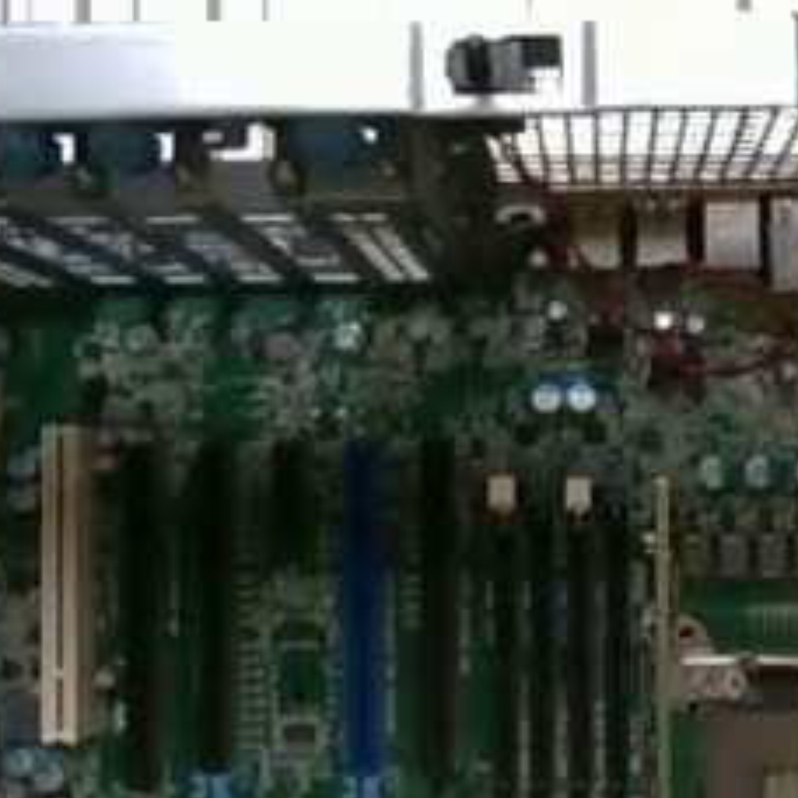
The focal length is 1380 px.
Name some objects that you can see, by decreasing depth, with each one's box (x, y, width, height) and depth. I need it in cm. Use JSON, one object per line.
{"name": "black RAM slot", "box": [178, 441, 67, 333], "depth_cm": 38.4}
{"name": "black RAM slot", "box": [116, 441, 59, 350], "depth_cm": 38.3}
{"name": "black RAM slot", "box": [416, 438, 46, 353], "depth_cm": 38.2}
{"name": "white expansion slot", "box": [38, 427, 67, 315], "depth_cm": 37.1}

